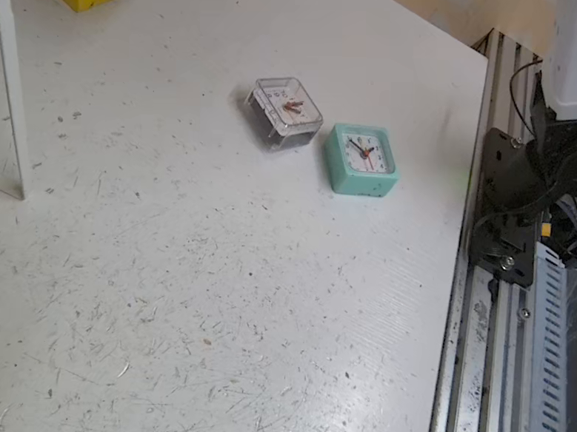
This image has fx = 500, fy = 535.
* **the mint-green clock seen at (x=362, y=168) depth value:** 18.3 in.
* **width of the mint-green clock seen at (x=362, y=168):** 2.7 in.
